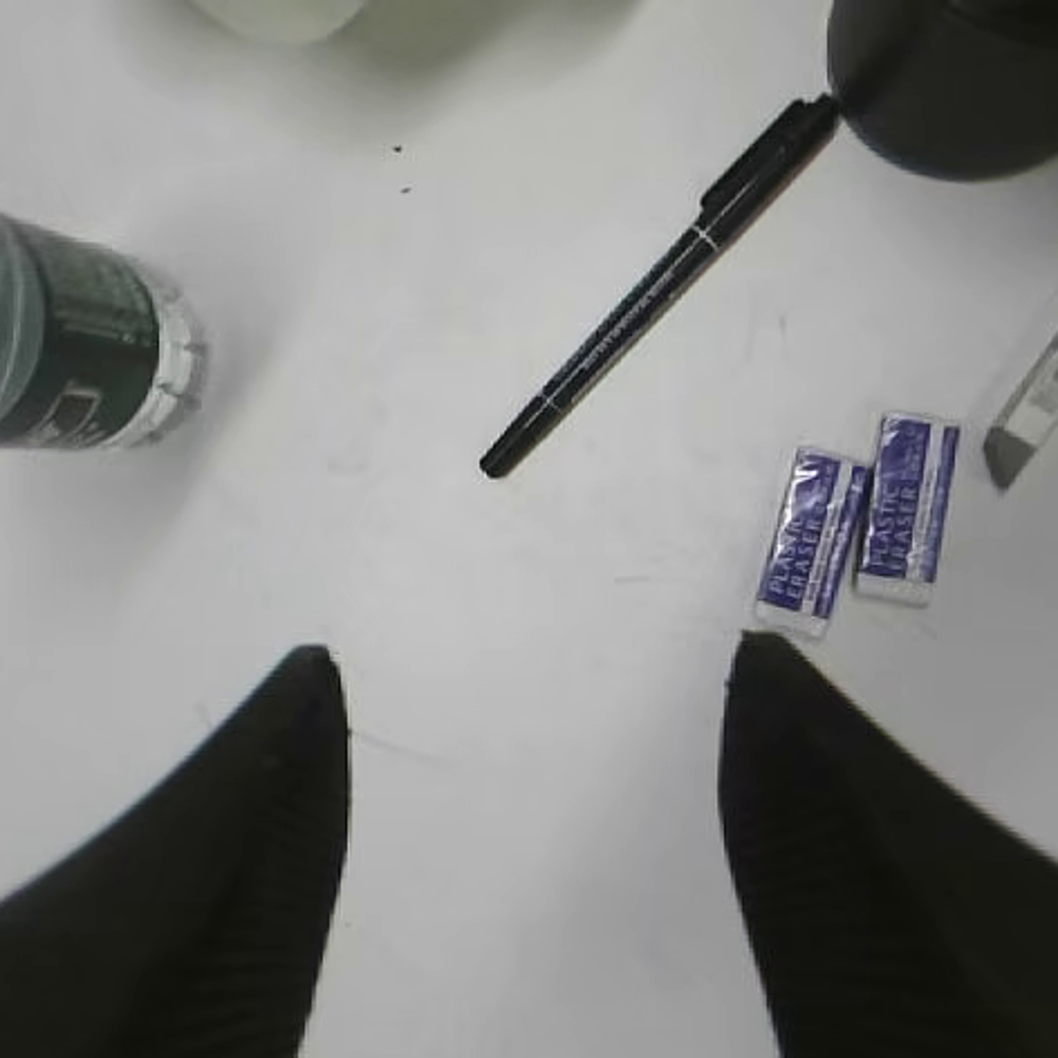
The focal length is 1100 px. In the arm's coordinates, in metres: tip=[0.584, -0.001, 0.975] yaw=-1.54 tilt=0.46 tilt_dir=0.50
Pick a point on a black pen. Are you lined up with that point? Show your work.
Black pen: pixel (778, 155)
Where the gripper would land: (672, 569)
Gap right in the image ≈ 0.030 m
Gap up in the image ≈ 0.117 m
Image right, in the arm's axes = (cos(yaw), sin(yaw)) = (cos(-1.54), sin(-1.54)) = (0.031, -1.000)
Image up, in the arm's axes = (-sin(yaw), cos(yaw)) = (1.000, 0.031)
Move = gap right · image right + gap up · image up = 0.030 · (0.031, -1.000) + 0.117 · (1.000, 0.031) = (0.118, -0.026) m
Goal = tip + move = (0.584, -0.001) + (0.118, -0.026) = (0.702, -0.027) m
Distance to move = √(0.118² + (-0.026)²) = 0.121 m
Lined up (within 0.02 m)? 0.121 ≥ 0.02, so no
